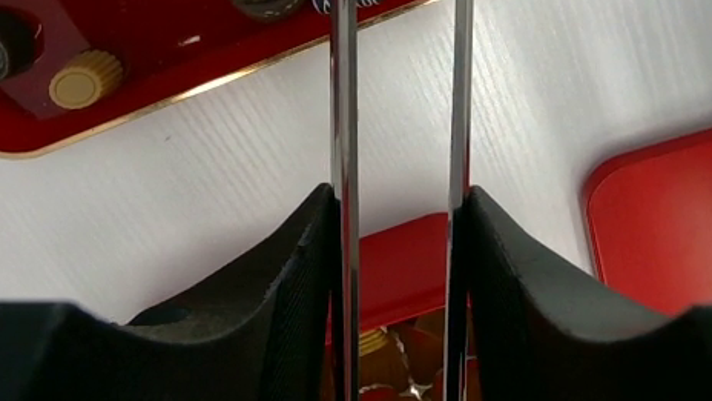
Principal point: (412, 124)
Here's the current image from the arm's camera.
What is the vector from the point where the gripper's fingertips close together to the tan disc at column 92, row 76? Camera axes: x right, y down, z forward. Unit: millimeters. (-117, -36, 76)
